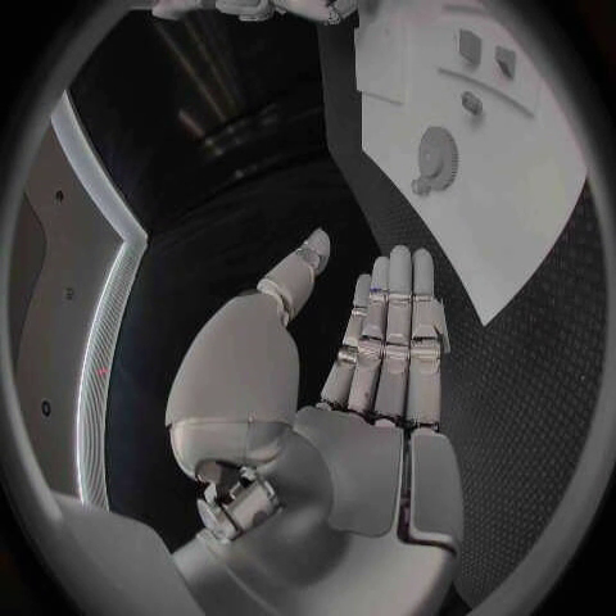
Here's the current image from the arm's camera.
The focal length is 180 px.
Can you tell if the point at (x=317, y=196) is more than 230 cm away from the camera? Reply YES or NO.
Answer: NO
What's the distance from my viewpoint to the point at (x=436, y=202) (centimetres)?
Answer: 17.9 cm
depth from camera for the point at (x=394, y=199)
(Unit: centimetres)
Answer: 29.5 cm
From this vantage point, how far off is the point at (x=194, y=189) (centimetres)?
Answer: 103.9 cm
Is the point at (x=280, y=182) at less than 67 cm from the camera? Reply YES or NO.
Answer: NO
